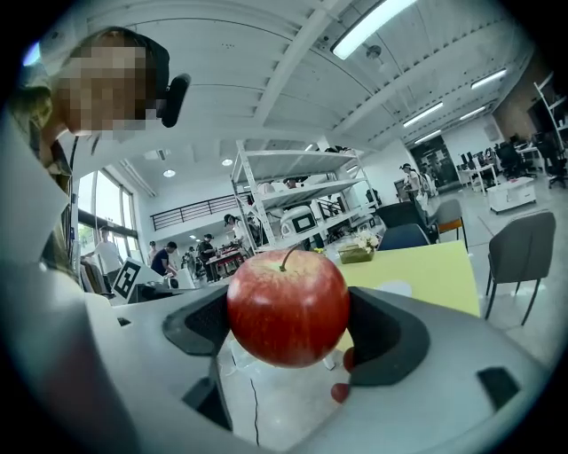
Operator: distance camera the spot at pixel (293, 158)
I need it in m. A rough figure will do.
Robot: About 1.5 m.
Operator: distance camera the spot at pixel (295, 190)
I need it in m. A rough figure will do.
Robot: About 1.2 m.
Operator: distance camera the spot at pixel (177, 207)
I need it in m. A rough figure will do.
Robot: About 5.5 m.
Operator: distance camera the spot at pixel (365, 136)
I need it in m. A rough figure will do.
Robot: About 3.4 m.
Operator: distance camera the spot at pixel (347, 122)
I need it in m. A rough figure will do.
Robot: About 2.4 m.
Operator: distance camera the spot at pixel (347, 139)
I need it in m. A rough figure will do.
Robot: About 3.2 m.
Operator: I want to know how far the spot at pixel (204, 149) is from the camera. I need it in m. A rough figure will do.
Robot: About 4.7 m.
